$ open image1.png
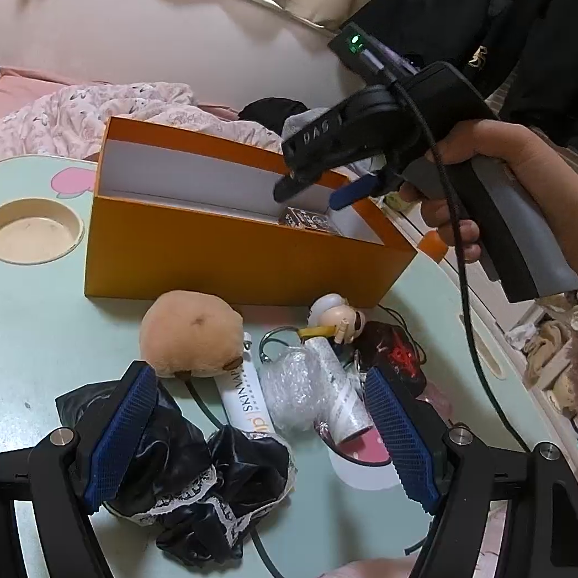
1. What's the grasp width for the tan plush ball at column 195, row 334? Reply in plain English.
The tan plush ball at column 195, row 334: about 5.2 cm.
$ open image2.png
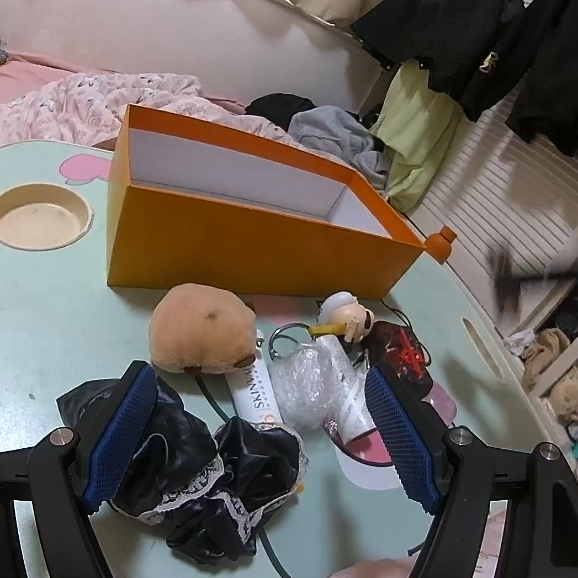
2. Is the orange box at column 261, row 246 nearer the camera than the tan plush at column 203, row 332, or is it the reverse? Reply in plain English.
The tan plush is closer to the camera.
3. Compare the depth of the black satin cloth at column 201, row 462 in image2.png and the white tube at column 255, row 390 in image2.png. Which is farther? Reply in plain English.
That's the white tube.
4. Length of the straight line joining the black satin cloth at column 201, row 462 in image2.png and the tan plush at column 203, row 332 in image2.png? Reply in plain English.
That's roughly 6.3 cm.
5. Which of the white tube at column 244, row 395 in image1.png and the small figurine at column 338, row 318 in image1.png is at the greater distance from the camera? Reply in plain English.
I think the small figurine.
